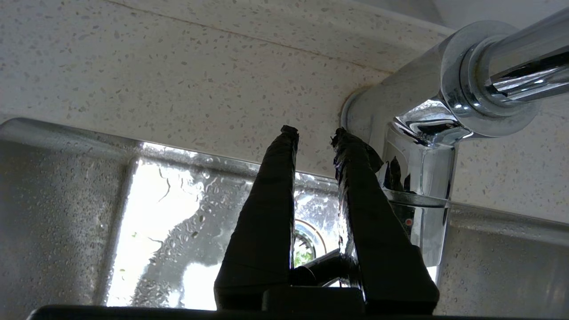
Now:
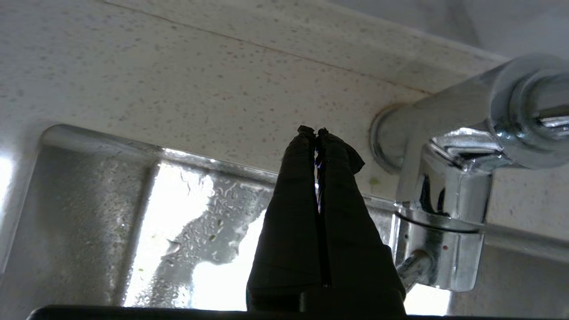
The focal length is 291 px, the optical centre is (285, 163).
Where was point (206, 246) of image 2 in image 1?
[189, 242]
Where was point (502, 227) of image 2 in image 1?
[477, 207]
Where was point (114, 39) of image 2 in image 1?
[70, 27]
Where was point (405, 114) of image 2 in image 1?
[371, 94]
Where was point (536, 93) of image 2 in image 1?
[486, 58]
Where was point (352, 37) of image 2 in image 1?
[314, 17]
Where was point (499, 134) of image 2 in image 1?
[456, 105]
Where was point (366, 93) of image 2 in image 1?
[334, 76]
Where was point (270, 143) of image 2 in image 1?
[237, 130]
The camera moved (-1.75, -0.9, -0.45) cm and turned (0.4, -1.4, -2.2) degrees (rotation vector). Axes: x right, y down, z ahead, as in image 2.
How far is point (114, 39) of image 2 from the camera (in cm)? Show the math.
Match in image 1: (70, 27)
Lens distortion: small
Corrected for the turn = (70, 27) rotated by (-0.4, 1.4, 2.2) degrees = (87, 24)
Disparity in x = 87 - 114 = -27 px
Pixels from centre = 87 - 285 = -198 px
Depth = (focal length × move right - pixels from centre × move ahead) / disparity = (291 × (-1.75) - (-198) × (-0.45)) / (-27) = (-509.25 - 89.1) / (-27) = -598.35 / (-27) = 22.2 cm
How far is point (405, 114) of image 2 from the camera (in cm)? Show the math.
Match in image 1: (371, 94)
Lens distortion: small
Corrected for the turn = (371, 94) rotated by (-0.4, 1.4, 2.2) degrees = (381, 99)
Disparity in x = 381 - 405 = -24 px
Pixels from centre = 381 - 285 = 96 px
Depth = (focal length × move right - pixels from centre × move ahead) / disparity = (291 × (-1.75) - 96 × (-0.45)) / (-24) = (-509.25 - (-43.2)) / (-24) = -466.05 / (-24) = 19.4 cm
